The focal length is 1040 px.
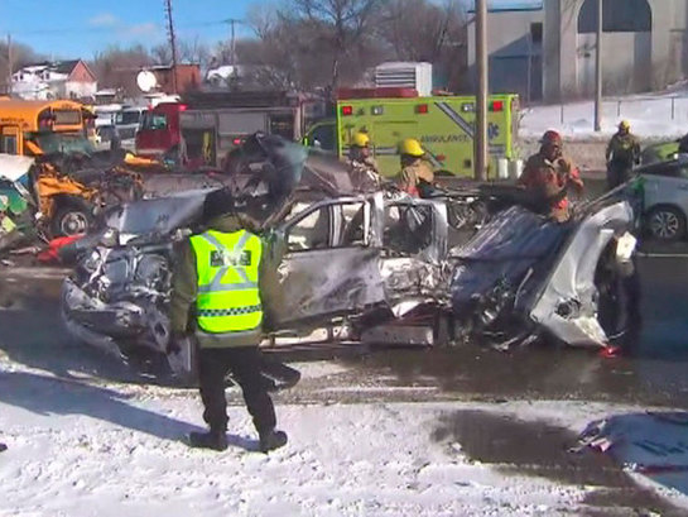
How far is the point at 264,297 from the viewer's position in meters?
6.01

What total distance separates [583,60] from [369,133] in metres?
40.5

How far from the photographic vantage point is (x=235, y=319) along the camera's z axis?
591 cm

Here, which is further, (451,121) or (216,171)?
(451,121)

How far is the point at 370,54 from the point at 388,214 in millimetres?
63986

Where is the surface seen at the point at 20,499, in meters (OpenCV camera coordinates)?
(-1.71, 1.28, 5.48)

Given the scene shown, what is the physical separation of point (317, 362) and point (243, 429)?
2.08 metres

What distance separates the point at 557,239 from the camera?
28.9 ft

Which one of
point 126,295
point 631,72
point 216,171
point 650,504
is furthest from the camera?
point 631,72

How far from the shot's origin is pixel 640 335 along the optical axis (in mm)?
9438

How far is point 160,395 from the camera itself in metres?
7.63

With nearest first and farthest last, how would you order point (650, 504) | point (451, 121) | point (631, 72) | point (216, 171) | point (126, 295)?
point (650, 504)
point (126, 295)
point (216, 171)
point (451, 121)
point (631, 72)

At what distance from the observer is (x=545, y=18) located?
193 feet

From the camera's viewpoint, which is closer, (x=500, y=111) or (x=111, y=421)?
(x=111, y=421)

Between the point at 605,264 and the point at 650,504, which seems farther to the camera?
the point at 605,264

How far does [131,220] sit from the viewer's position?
32.4ft

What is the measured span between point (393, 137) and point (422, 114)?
2.53 feet

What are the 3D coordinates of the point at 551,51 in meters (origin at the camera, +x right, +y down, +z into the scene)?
(11.77, -11.77, 59.20)

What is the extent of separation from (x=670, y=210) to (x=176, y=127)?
1481 cm

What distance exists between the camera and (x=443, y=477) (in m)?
5.81

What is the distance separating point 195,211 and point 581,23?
5329cm

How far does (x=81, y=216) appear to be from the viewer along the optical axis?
15985mm

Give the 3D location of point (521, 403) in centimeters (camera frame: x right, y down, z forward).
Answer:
(125, 102, 730)
